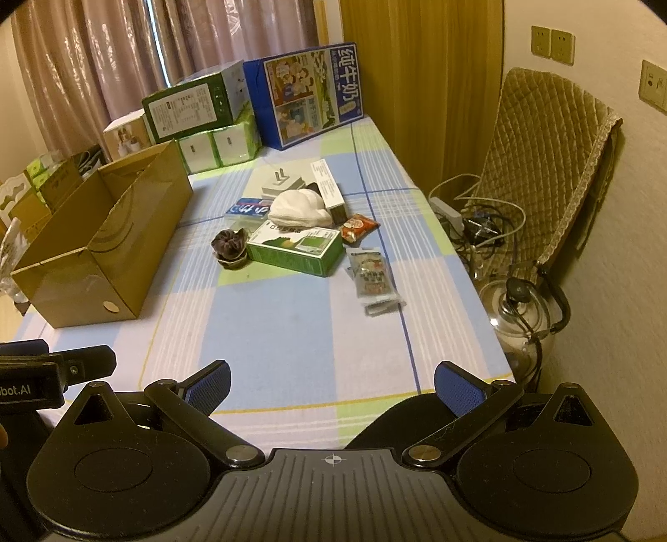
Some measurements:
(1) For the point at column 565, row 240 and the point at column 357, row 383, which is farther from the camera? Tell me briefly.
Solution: The point at column 565, row 240.
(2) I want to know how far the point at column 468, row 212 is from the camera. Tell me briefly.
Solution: I'd estimate 98.0 cm.
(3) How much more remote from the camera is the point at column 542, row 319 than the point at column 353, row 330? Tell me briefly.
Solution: 14.6 cm farther.
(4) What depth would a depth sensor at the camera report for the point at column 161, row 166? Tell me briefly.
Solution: Looks like 45.4 cm.
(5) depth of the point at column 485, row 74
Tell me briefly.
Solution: Approximately 72.6 cm.
